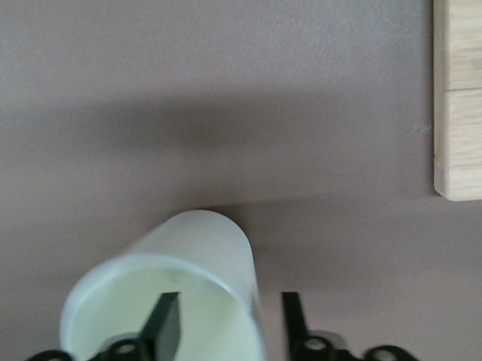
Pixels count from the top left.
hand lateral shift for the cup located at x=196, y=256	left: 0.5 in
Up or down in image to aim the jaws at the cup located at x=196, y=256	up
